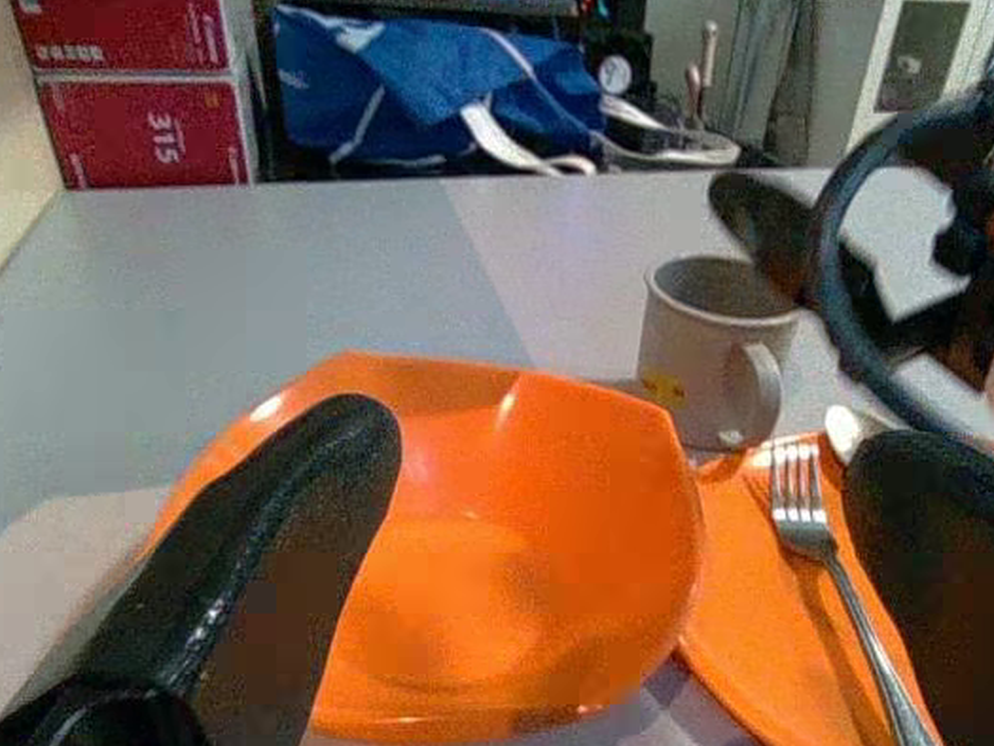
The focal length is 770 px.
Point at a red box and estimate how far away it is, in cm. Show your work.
Position in the image: (142, 131)
Edges: (146, 78), (150, 184)
Span in the image = √((150 − 146)² + (184 − 78)²) = 106 px
Physical span ≈ 8.8 cm
Depth = focal length × physical span / span in the image = 770 × 8.8 / 106 = 63.9 cm
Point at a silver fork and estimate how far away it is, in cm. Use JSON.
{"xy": [799, 515], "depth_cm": 33.9}
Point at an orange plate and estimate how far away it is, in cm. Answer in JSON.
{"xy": [525, 582], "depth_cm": 30.7}
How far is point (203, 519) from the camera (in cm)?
7.0
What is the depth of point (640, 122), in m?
0.903
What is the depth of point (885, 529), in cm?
9.3
